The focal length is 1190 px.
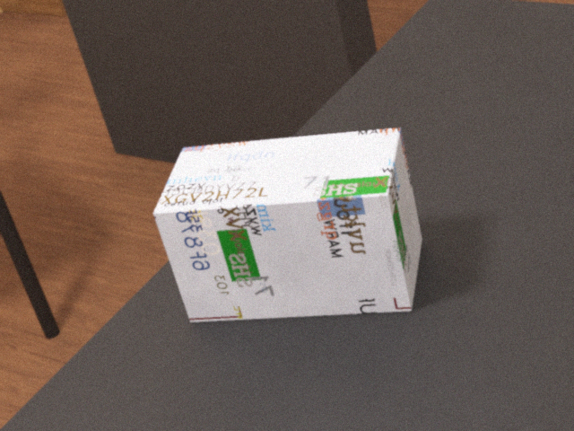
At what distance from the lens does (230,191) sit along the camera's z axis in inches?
24.23

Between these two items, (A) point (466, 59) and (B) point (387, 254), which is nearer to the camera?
(B) point (387, 254)

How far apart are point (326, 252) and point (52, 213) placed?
1.950 meters

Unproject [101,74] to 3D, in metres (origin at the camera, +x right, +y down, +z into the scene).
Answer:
(-0.389, -0.297, 2.503)

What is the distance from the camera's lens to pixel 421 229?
68.2 centimetres

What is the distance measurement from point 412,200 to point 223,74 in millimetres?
1682

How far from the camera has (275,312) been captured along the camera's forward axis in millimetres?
641

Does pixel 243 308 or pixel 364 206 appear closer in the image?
pixel 364 206

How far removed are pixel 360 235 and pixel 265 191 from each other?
54 millimetres

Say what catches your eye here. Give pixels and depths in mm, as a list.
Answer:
- box (292, 227): 605 mm

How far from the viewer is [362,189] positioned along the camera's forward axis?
590 mm

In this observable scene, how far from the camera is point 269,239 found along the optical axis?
0.612 m

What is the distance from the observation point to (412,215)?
0.646m

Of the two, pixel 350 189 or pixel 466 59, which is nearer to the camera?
pixel 350 189

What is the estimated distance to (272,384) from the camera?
1.972 feet

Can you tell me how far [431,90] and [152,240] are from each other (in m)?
1.563

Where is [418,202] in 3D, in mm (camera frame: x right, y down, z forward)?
(78, -8, 705)

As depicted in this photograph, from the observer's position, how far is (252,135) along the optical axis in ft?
7.733
